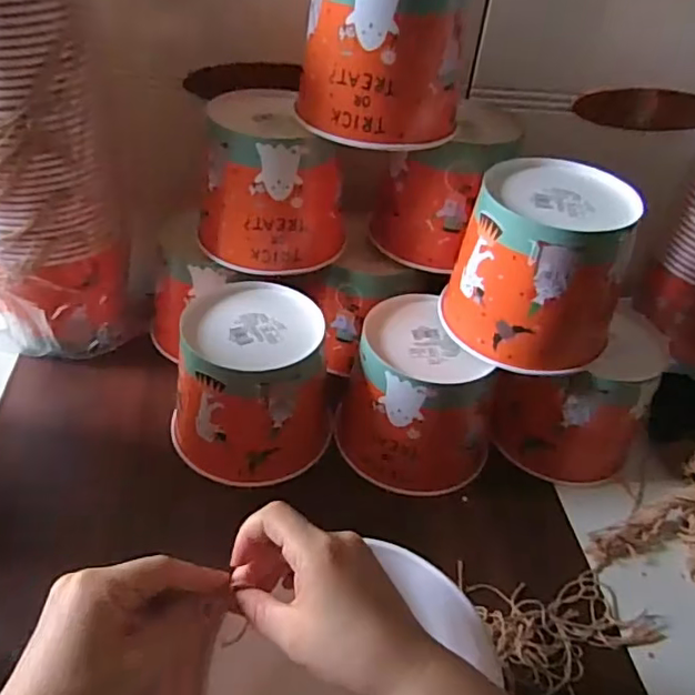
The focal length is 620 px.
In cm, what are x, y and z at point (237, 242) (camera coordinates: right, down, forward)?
(-11.1, -10.5, 61.9)

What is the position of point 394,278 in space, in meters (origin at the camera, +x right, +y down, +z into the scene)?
(0.051, -0.075, 0.667)

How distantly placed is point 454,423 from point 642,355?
0.184 m

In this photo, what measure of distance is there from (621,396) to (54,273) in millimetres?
565

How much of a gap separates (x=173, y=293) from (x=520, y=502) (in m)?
0.429

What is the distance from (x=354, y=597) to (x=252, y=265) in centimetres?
40.4

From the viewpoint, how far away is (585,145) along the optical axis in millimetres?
815

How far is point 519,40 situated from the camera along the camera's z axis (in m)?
0.792

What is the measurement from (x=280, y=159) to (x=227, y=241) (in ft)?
0.352

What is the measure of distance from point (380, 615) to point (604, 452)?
0.400 meters

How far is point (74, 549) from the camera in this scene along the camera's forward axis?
0.587 metres

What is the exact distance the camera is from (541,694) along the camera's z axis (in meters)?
0.480

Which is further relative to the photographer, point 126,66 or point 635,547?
point 126,66

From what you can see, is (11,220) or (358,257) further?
(358,257)

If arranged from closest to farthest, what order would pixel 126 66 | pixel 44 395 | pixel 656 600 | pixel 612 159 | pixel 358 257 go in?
pixel 656 600, pixel 44 395, pixel 358 257, pixel 612 159, pixel 126 66

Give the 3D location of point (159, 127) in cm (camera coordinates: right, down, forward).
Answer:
(-34.3, -40.1, 112.7)

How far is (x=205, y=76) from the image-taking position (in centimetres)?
68.3

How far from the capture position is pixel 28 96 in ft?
1.694

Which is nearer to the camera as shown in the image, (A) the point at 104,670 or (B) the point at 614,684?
(A) the point at 104,670

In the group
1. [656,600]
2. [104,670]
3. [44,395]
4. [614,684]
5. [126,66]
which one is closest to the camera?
[104,670]

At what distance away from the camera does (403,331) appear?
59.6cm

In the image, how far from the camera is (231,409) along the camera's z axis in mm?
554

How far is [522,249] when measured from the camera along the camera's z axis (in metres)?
0.495
